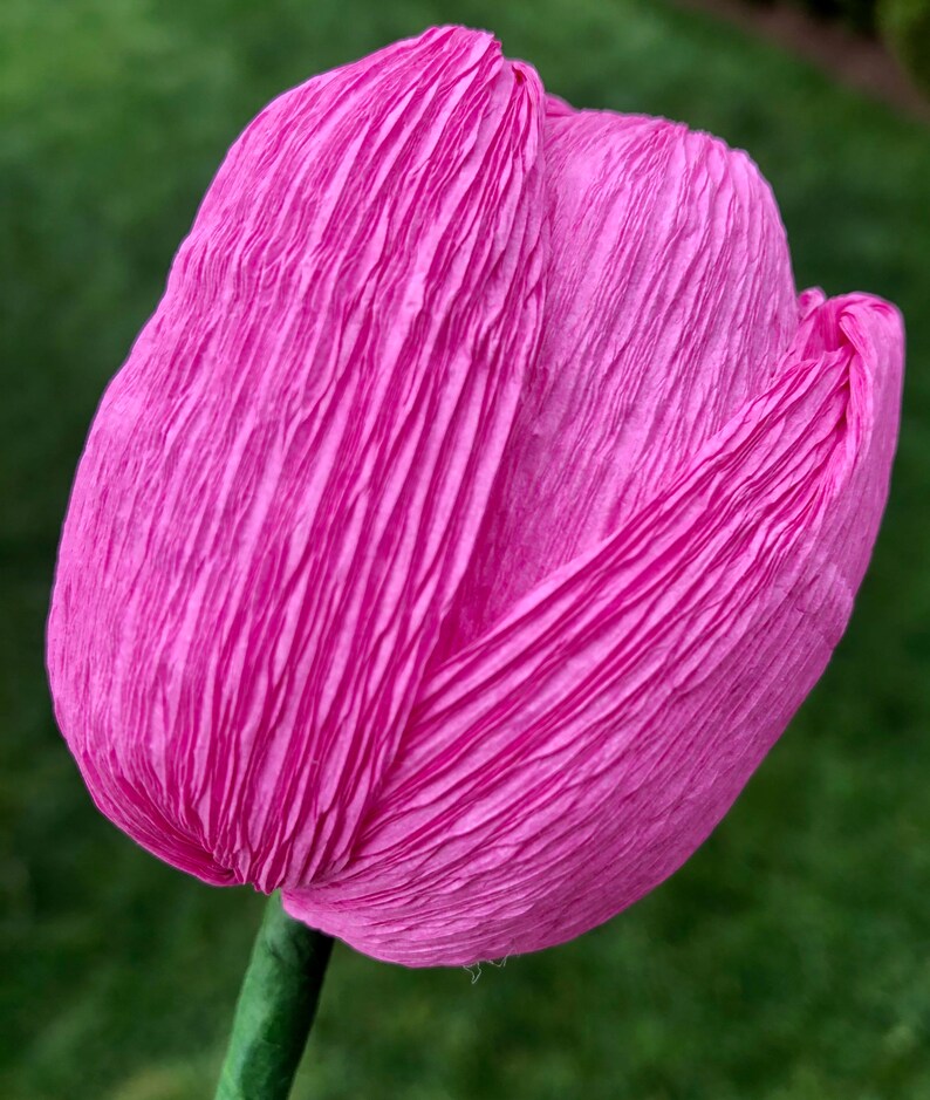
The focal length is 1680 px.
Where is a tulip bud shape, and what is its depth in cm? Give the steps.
Position in the image: (463, 512)
Opposite edges: (287, 906), (645, 118)
Apparent size = sqrt((645 - 287)**2 + (906 - 118)**2) = 866 px
Real size ~ 6.7 cm
Distance = focal length * real size / apparent size = 1680 * 6.7 / 866 = 13.0 cm
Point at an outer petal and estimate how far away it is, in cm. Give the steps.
Position in the image: (300, 462)
Opposite edges: (171, 860), (446, 28)
Apparent size = sqrt((446 - 171)**2 + (860 - 28)**2) = 876 px
Real size ~ 6.7 cm
Distance = focal length * real size / apparent size = 1680 * 6.7 / 876 = 12.8 cm
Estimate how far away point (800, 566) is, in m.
0.132
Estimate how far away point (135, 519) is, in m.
0.129
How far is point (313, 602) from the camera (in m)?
0.125
